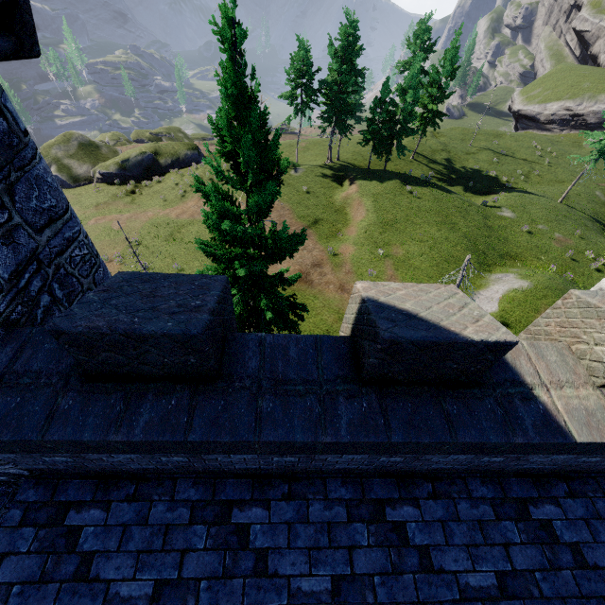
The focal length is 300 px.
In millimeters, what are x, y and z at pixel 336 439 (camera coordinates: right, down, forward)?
(348, 1416, 3137)

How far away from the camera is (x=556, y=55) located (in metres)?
70.4

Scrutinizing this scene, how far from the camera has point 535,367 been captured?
3879 millimetres

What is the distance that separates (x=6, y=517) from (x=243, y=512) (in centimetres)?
298

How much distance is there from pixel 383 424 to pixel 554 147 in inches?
2434

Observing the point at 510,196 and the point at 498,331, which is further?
the point at 510,196

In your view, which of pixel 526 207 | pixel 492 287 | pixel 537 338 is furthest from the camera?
pixel 526 207

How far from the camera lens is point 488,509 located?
4.30 m

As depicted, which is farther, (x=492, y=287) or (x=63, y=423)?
(x=492, y=287)

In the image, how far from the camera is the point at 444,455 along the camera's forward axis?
3654mm

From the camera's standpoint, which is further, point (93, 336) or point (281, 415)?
point (281, 415)

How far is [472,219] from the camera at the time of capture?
92.1ft

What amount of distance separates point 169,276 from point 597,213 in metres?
48.2

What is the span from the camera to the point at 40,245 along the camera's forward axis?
4.12 meters

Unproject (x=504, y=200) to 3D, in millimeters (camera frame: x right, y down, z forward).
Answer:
(21475, -10813, 32188)

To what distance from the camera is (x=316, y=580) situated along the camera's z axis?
12.1 feet

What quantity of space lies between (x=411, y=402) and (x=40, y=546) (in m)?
4.84

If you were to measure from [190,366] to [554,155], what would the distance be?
59.7m

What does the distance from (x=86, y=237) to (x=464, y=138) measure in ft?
186

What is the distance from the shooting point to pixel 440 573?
12.6ft

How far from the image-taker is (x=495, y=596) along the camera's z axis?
147 inches

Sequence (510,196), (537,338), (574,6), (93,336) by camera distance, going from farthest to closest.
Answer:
1. (574,6)
2. (510,196)
3. (537,338)
4. (93,336)

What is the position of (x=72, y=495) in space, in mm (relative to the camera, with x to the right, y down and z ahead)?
(-3073, 2581, 4039)
